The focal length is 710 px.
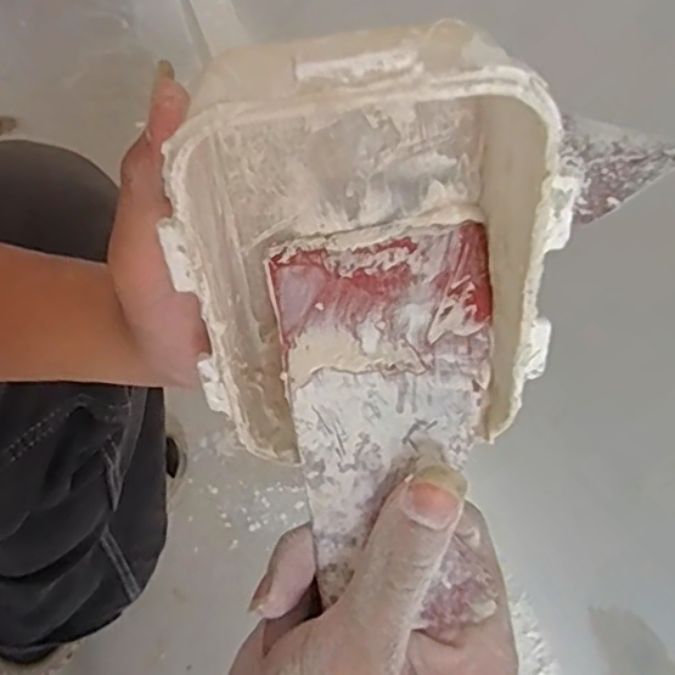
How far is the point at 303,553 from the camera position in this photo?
23.7 centimetres

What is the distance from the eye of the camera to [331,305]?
0.781 feet

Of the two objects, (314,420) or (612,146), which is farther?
(314,420)

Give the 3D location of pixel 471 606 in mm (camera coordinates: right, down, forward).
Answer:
(41, 84, 233)

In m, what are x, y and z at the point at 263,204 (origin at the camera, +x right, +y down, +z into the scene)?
(-0.024, -0.044, 0.230)

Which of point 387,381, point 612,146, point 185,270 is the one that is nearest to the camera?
point 185,270

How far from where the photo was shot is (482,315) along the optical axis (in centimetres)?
23.7

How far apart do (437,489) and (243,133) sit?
0.123m

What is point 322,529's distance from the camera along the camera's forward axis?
23.8cm

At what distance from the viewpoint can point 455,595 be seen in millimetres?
234

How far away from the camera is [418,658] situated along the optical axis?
0.230 meters

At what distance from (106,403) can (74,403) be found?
0.018m

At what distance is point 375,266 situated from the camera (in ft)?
0.782

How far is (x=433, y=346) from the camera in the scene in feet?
0.778

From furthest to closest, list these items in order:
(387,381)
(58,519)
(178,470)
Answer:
(178,470), (58,519), (387,381)

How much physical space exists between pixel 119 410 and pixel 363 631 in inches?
8.91

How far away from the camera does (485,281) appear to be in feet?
0.779

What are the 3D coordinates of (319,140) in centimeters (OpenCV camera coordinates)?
(-0.6, -6.0, 21.5)

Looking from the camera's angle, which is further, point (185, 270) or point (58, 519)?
point (58, 519)

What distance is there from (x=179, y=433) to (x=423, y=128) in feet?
2.211

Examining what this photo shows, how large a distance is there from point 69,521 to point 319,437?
31.5cm

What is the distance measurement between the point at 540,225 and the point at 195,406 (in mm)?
691

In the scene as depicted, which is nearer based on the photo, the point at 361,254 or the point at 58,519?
the point at 361,254
